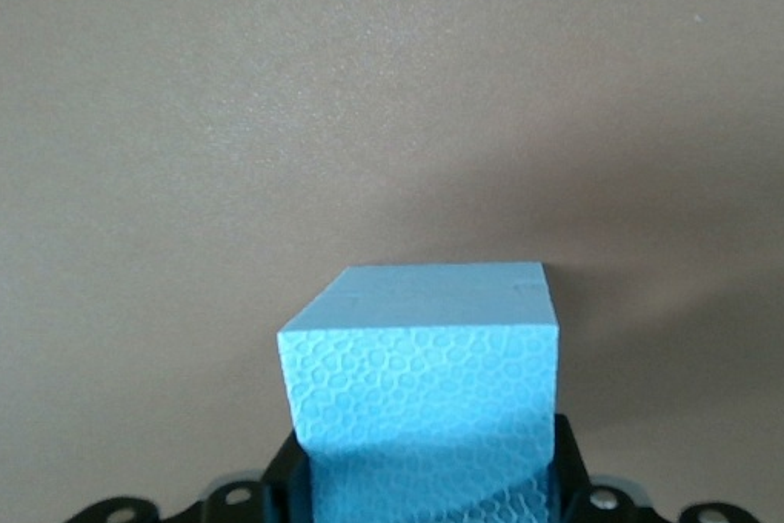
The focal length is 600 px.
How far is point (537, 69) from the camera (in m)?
0.174
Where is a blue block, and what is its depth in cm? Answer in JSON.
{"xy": [418, 365], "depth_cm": 12.9}
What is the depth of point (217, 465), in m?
0.197
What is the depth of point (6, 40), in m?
0.179
